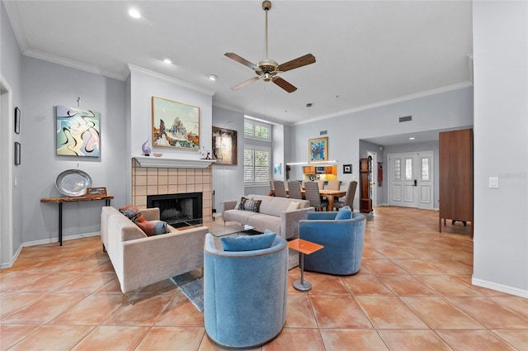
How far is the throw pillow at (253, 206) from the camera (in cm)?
464.5
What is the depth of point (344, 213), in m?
2.771
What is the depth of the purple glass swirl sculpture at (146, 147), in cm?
443.6
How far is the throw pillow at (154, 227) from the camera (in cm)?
237.9
